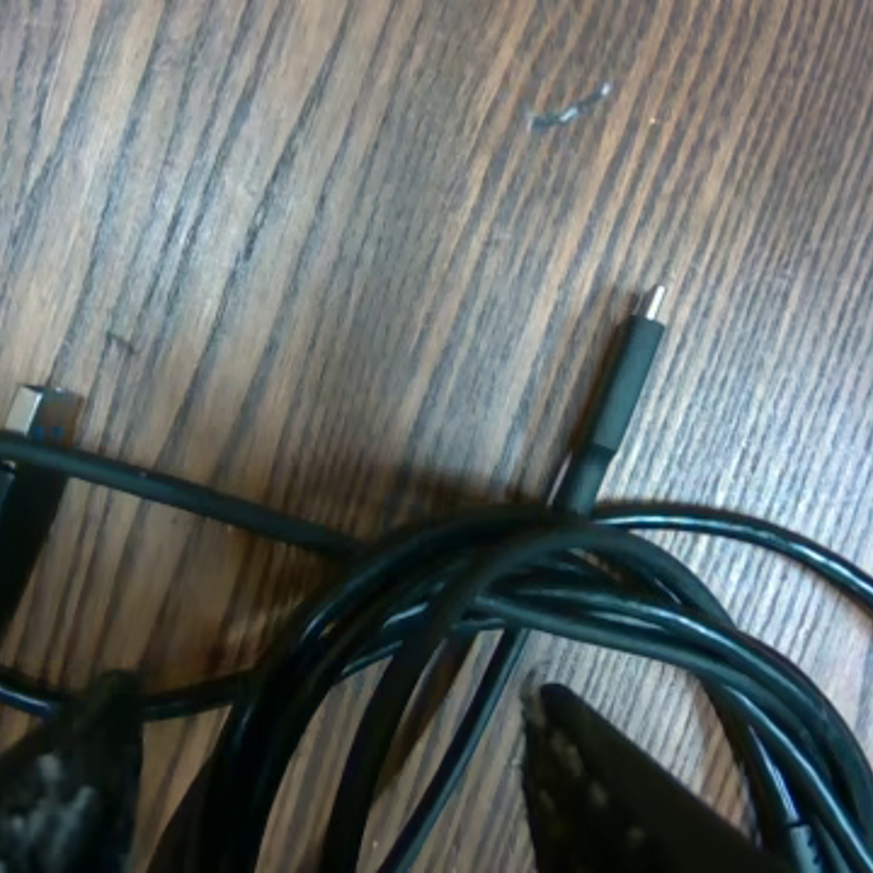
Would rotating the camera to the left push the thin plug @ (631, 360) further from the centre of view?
yes
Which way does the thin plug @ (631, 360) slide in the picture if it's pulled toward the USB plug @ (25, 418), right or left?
left
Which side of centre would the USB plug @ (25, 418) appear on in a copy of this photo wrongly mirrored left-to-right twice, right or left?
left
